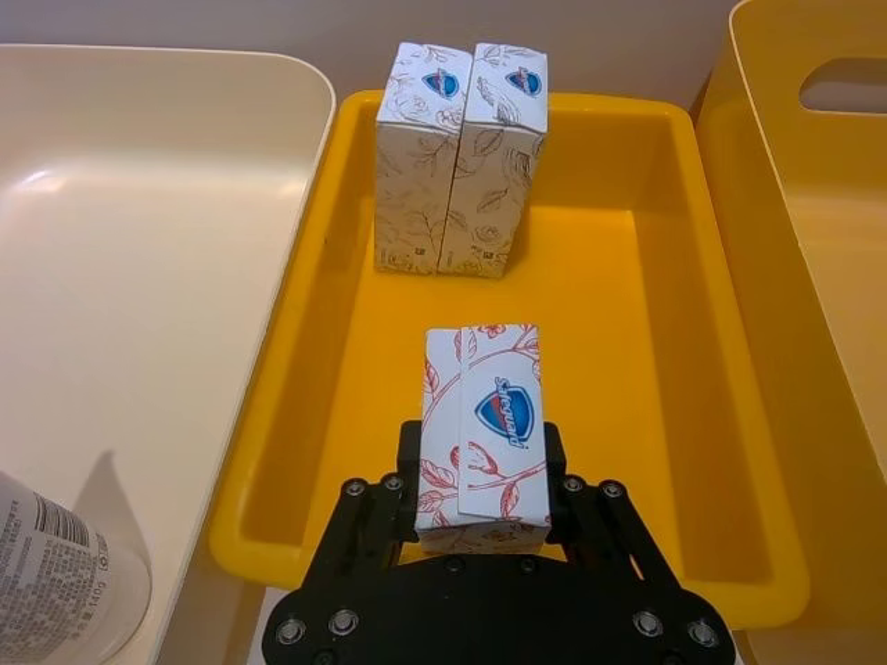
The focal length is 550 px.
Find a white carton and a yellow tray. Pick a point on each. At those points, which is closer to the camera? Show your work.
White carton: pixel (426, 90), depth: about 23.2 cm
Yellow tray: pixel (617, 269), depth: about 30.9 cm
Comparison: 23.2 < 30.9
Answer: white carton
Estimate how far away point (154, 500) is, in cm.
24.4
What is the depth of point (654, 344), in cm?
27.7
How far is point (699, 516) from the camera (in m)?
0.211
